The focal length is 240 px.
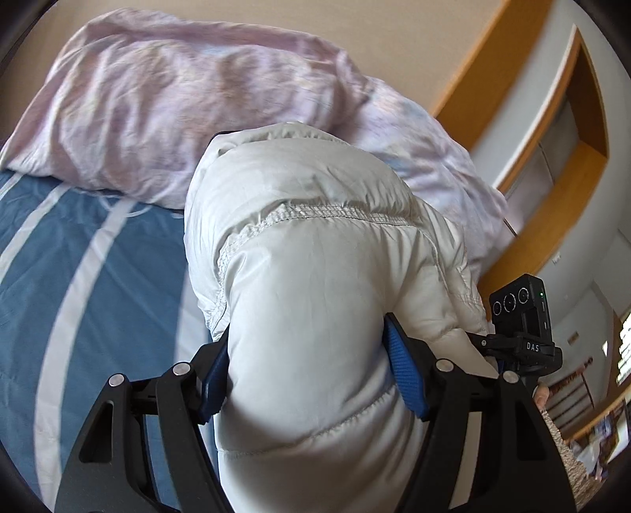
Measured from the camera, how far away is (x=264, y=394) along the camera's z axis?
0.083 metres

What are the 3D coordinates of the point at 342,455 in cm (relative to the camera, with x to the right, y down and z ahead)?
(1.1, 7.9, 7.2)

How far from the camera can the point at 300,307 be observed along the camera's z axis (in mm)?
99

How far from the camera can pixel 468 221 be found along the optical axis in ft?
1.499

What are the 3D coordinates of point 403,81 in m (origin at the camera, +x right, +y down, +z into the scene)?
(0.188, -0.371, 0.390)

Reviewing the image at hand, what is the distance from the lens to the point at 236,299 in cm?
11.0

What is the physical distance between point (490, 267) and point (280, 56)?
1713mm

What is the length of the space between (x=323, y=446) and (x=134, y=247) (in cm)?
27.6

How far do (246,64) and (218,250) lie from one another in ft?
0.987

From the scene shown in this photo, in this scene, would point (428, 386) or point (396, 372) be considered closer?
point (428, 386)

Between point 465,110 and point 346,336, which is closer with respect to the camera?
point 346,336

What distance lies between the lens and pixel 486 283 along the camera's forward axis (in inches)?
53.20

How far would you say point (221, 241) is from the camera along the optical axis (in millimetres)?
125

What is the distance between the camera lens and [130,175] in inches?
9.39

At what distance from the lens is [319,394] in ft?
0.272

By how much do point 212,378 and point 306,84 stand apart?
361 millimetres

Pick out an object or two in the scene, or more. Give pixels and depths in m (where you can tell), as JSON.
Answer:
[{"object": "blue-striped bed", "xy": [91, 300]}, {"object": "lilac duvet", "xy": [166, 103], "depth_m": 0.221}]

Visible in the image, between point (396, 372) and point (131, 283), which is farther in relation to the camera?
point (131, 283)
